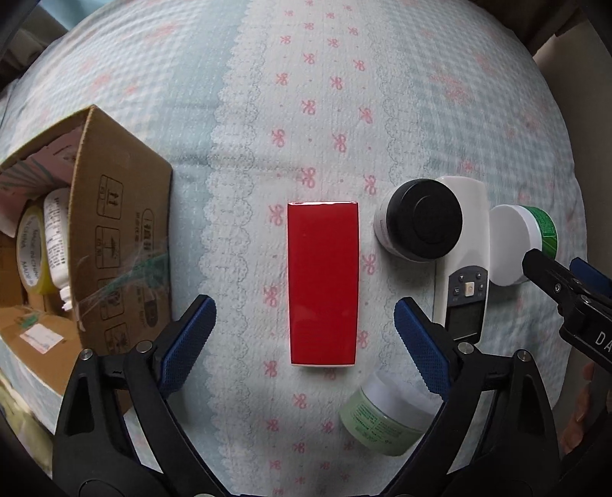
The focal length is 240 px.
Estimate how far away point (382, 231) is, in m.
0.15
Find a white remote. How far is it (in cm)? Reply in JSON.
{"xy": [462, 273], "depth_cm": 15.8}
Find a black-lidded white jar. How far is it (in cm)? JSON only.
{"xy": [417, 220], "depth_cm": 12.9}
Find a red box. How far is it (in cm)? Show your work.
Pixel: (321, 230)
Edges: (288, 285), (358, 283)
Size in the image = sqrt((358 - 288)^2 + (285 - 283)^2) = 70 px
Actual size: about 4.0 cm
Depth = focal length * actual size / size in the image = 240 * 4.0 / 70 = 13.7 cm
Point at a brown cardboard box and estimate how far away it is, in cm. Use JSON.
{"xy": [119, 190], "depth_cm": 10.1}
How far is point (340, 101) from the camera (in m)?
0.18
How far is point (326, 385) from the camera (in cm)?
16.4
